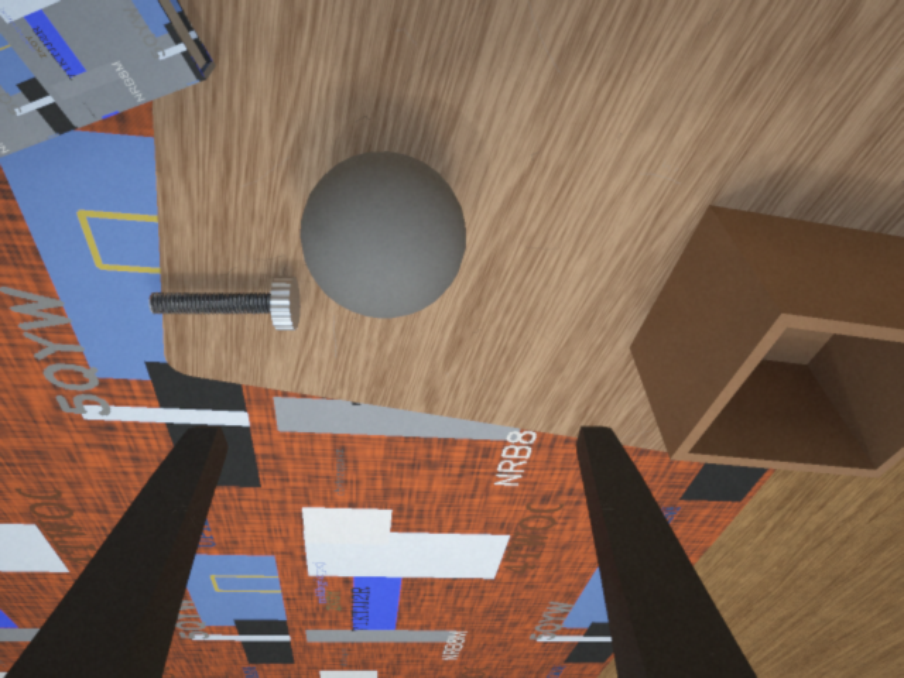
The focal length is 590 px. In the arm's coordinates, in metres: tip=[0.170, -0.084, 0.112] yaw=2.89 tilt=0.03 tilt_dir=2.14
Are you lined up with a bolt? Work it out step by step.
Bolt: pixel (274, 304)
Where the gripper would land: (406, 291)
Offset right in the image ≈ -0.057 m
Offset up in the image ≈ -0.037 m
Image right, in the arm's axes = (cos(yaw), sin(yaw)) = (cos(2.89), sin(2.89)) = (-0.969, 0.249)
Image up, in the arm's axes = (-sin(yaw), cos(yaw)) = (-0.249, -0.969)
Move = offset right * image right + offset up * image up = -0.057 * (-0.969, 0.249) + (-0.037) * (-0.249, -0.969) = (0.064, 0.022) m
Target = tip + move = (0.170, -0.084) + (0.064, 0.022) = (0.234, -0.062) m
Distance to move = sqrt(0.064^2 + 0.022^2) = 0.068 m
Lined up (within 0.02 m)? 0.068 >= 0.02, so no
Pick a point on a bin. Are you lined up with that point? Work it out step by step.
Bin: pixel (804, 373)
Where the gripper would land: (406, 291)
Offset right in the image ≈ 0.204 m
Offset up in the image ≈ -0.097 m
Image right, in the arm's axes = (cos(yaw), sin(yaw)) = (cos(2.89), sin(2.89)) = (-0.969, 0.249)
Image up, in the arm's axes = (-sin(yaw), cos(yaw)) = (-0.249, -0.969)
Move = offset right * image right + offset up * image up = 0.204 * (-0.969, 0.249) + (-0.097) * (-0.249, -0.969) = (-0.174, 0.145) m
Target = tip + move = (0.170, -0.084) + (-0.174, 0.145) = (-0.004, 0.061) m
Distance to move = sqrt((-0.174)^2 + 0.145^2) = 0.226 m
Lined up (within 0.02 m)? 0.226 >= 0.02, so no
